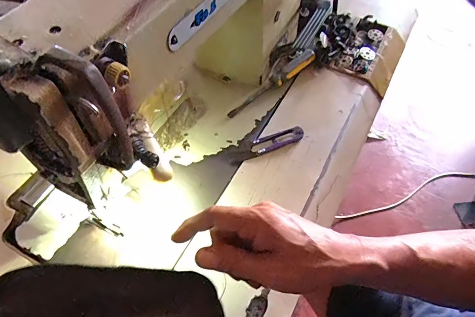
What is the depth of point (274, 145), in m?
0.430
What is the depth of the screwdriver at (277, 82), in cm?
49.0
